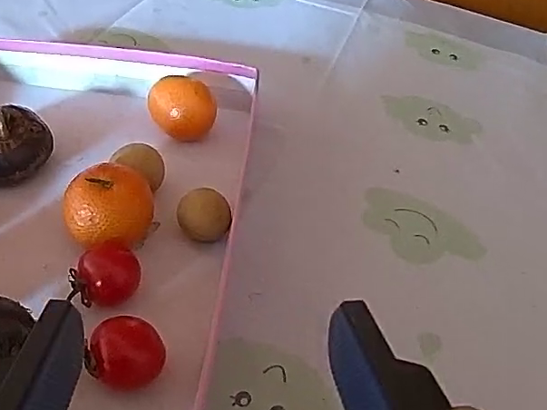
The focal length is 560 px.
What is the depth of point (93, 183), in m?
0.23
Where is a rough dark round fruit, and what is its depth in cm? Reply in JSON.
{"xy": [2, 149], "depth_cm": 25.8}
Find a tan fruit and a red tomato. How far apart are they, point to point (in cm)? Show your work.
Tan fruit: at (204, 215), depth ~ 24.0 cm
Red tomato: at (123, 354), depth ~ 18.6 cm
Difference in the image plane ~ 5.2 cm
Depth difference = 24.0 - 18.6 = 5.4 cm
Distance = sqrt(difference in the image plane**2 + depth difference**2) = sqrt(5.2**2 + 5.4**2) = 7.5 cm
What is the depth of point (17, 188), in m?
0.27
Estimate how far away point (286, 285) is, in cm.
24.0
